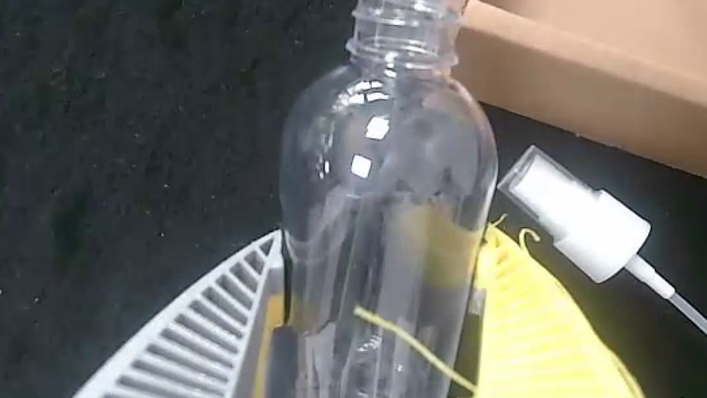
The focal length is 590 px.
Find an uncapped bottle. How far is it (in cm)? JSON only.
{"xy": [390, 120], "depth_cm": 10.4}
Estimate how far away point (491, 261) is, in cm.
11.9
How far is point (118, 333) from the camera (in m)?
0.178
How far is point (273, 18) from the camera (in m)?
0.199
